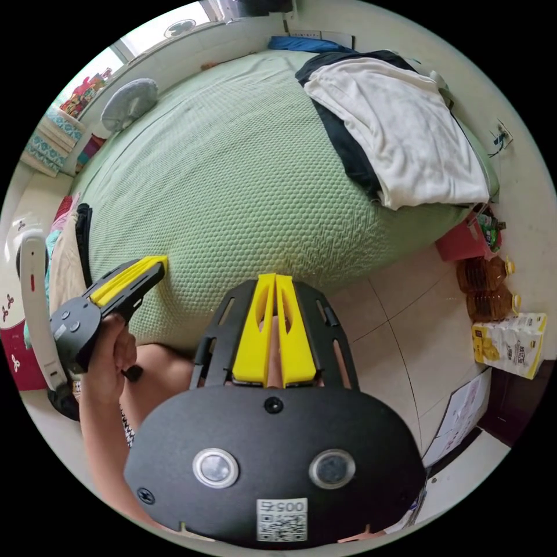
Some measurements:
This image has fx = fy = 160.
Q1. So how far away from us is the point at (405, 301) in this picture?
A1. 55.9 cm

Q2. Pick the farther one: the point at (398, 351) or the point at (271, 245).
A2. The point at (398, 351)

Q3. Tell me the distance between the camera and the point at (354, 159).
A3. 14.6 cm

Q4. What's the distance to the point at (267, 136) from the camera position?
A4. 18.4 cm

